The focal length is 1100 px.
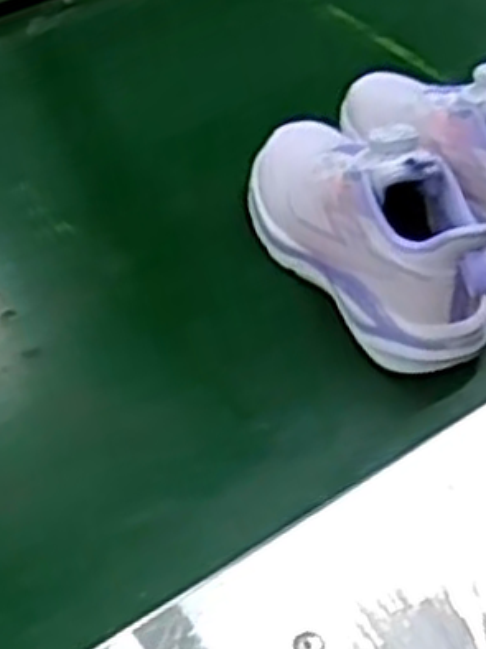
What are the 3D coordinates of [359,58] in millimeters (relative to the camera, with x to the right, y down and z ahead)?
(93, -212, 900)

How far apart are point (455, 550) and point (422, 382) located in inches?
5.76

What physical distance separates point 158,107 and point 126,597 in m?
0.43

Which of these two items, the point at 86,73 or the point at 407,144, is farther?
the point at 86,73

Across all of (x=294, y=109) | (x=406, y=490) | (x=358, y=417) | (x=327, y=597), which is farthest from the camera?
(x=294, y=109)

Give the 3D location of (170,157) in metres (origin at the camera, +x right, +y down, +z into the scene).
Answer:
(-0.054, -0.123, 0.817)

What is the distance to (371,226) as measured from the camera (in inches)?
24.89

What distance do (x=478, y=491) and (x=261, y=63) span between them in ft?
1.49

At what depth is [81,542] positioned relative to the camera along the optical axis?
580 mm

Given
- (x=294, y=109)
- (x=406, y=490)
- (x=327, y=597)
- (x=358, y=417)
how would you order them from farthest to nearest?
1. (x=294, y=109)
2. (x=358, y=417)
3. (x=406, y=490)
4. (x=327, y=597)

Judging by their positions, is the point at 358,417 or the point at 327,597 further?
the point at 358,417

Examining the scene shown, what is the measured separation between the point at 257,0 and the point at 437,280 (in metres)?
0.44

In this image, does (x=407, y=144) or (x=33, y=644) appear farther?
(x=407, y=144)

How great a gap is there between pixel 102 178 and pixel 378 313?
0.25 m

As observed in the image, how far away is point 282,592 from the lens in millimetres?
522

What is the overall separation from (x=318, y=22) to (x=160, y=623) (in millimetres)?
588

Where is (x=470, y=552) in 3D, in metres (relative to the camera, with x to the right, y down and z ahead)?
(0.110, 0.111, 0.539)

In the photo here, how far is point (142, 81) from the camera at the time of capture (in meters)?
0.88

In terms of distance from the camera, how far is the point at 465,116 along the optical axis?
0.70m

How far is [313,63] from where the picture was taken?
89.3cm

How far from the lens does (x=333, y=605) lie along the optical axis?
1.691ft

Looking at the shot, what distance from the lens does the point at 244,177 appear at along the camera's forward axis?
79.6cm

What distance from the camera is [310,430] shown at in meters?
0.64
